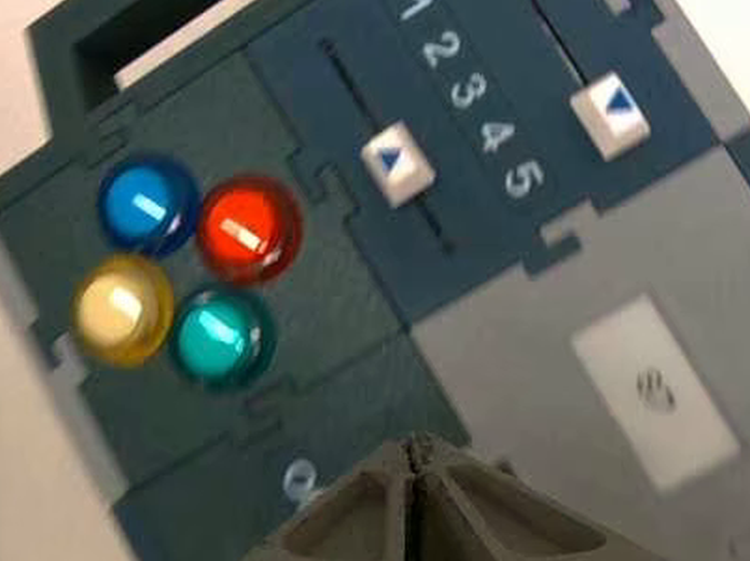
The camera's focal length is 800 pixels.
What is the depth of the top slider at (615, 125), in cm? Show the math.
Actual size ≈ 2.0 cm
Endpoints: (590, 84), (630, 148)
Size in the image = sqrt((630 - 590)^2 + (148 - 84)^2) = 75 px
Depth = focal length * actual size / size in the image = 800 * 2.0 / 75 = 21.3 cm
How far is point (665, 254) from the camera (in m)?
0.217
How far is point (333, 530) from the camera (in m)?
0.096
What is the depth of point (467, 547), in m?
0.099
